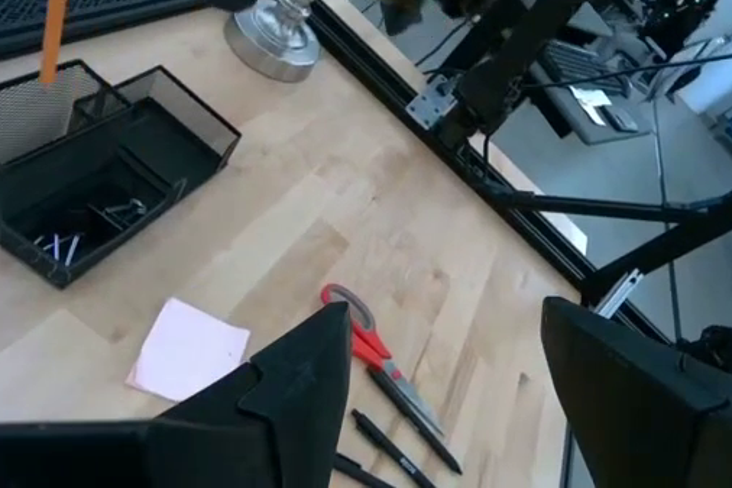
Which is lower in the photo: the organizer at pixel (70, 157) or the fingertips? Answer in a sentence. The fingertips are lower in the photo.
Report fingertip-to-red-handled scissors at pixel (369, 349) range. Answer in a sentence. From the end effector fingertips to the red-handled scissors at pixel (369, 349) it is 385 mm.
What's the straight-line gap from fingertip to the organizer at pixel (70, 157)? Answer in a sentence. From the fingertips, the distance to the organizer at pixel (70, 157) comes to 345 mm.
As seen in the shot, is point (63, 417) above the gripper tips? No.
